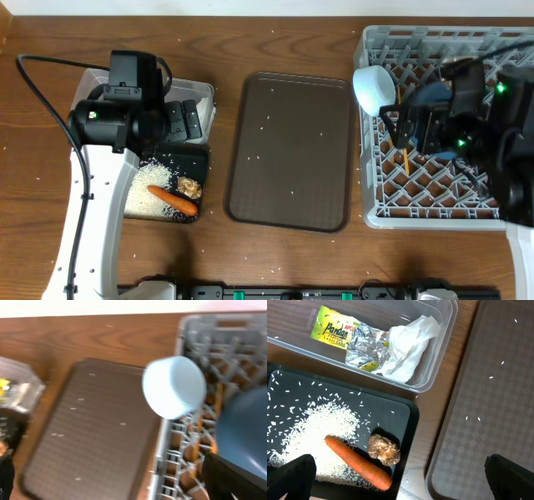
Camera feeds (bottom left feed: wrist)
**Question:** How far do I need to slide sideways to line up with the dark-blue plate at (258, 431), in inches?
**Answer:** Should be 9 inches right.

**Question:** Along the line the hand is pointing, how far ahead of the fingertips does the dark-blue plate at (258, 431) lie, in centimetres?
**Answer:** 17 centimetres ahead.

